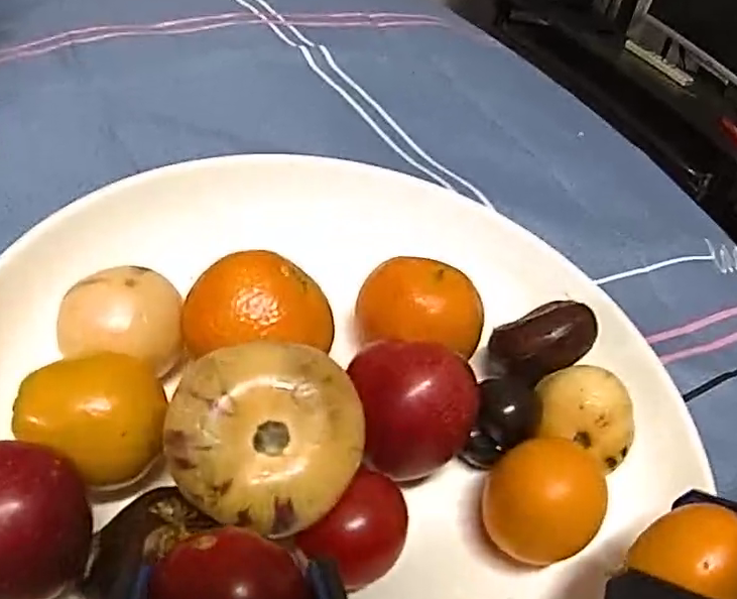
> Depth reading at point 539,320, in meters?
0.21 m
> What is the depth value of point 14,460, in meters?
0.11 m
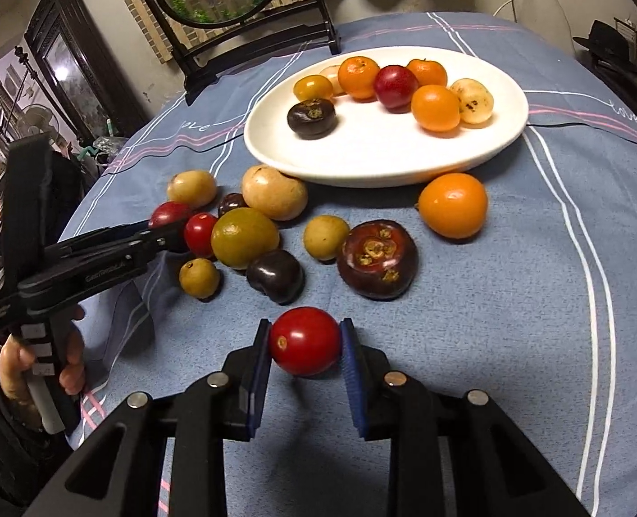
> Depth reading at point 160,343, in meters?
0.16 m
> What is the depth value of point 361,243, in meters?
0.14 m
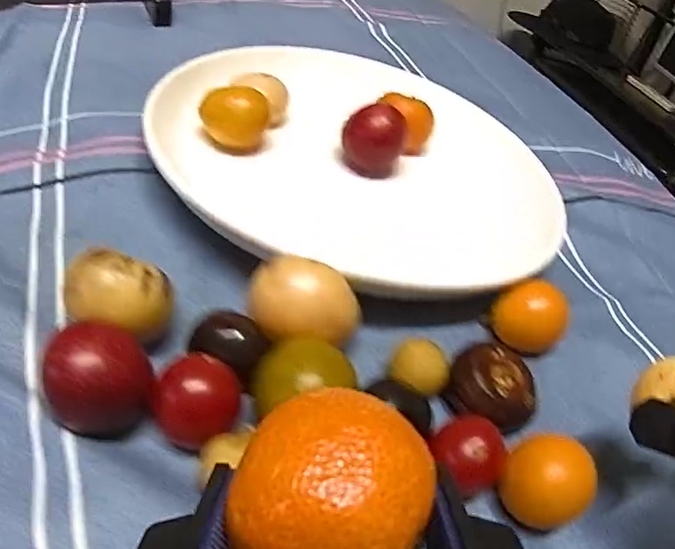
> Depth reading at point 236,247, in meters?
0.26 m
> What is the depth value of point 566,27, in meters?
1.18 m
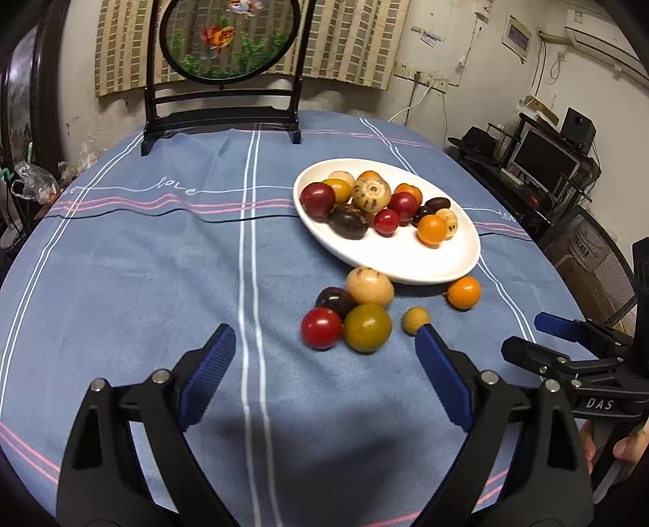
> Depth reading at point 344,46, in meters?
0.77 m
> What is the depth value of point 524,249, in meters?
0.34 m
